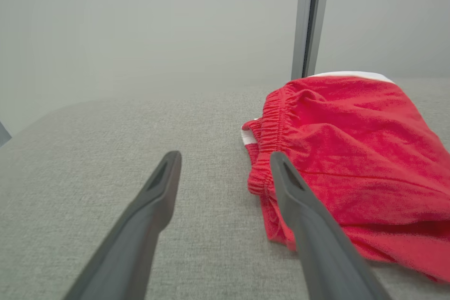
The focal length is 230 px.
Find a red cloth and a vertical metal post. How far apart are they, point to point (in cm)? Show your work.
Red cloth: at (422, 221), depth: about 13.3 cm
Vertical metal post: at (305, 9), depth: about 56.3 cm
Difference across the image: about 37.3 cm
Depth difference = 56.3 - 13.3 = 43.0 cm
Straight-line distance = sqrt(difference across the image^2 + depth difference^2) = sqrt(37.3^2 + 43.0^2) = 56.9 cm
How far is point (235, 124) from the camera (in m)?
0.28
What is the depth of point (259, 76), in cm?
65.9
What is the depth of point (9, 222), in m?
0.19
